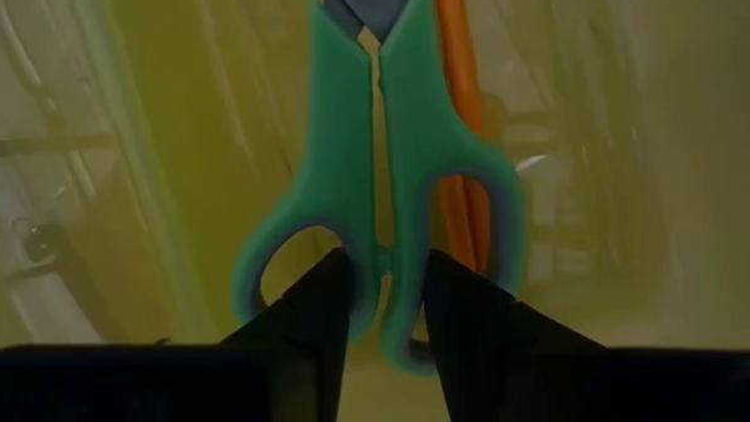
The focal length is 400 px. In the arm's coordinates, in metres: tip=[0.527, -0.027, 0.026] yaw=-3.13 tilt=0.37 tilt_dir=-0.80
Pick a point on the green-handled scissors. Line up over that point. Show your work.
Green-handled scissors: at (435, 150)
Where the gripper would land: (392, 271)
Error right in the picture ~ 0.012 m
Error up in the picture ~ 0.032 m
Picture right, in the arm's axes = (cos(yaw), sin(yaw)) = (cos(-3.13), sin(-3.13)) = (-1.000, -0.012)
Picture up, in the arm's axes = (-sin(yaw), cos(yaw)) = (0.012, -1.000)
Move = error right * picture right + error up * picture up = 0.012 * (-1.000, -0.012) + 0.032 * (0.012, -1.000) = (-0.012, -0.032) m
Target = tip + move = (0.527, -0.027) + (-0.012, -0.032) = (0.515, -0.059) m
Distance to move = sqrt((-0.012)**2 + (-0.032)**2) = 0.034 m
Already lined up (within 0.02 m)? 0.034 >= 0.02, so no
